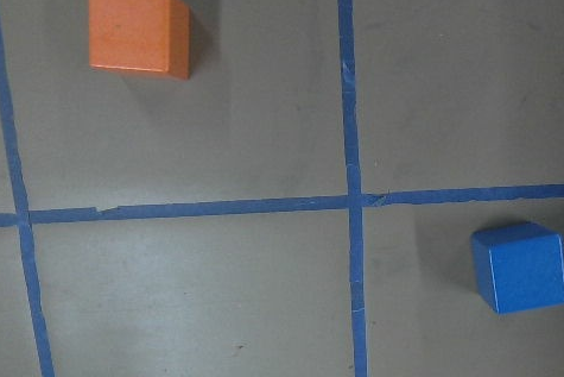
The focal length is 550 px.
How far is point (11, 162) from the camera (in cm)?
39.5
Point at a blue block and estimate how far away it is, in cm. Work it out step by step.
Location: (519, 262)
Opposite edges: (476, 274), (562, 260)
Apparent size = sqrt((562 - 476)**2 + (274 - 260)**2) = 87 px
True size ~ 6.1 cm
Depth = focal length * true size / apparent size = 550 * 6.1 / 87 = 38.6 cm
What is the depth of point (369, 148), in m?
0.40
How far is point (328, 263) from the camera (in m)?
0.41
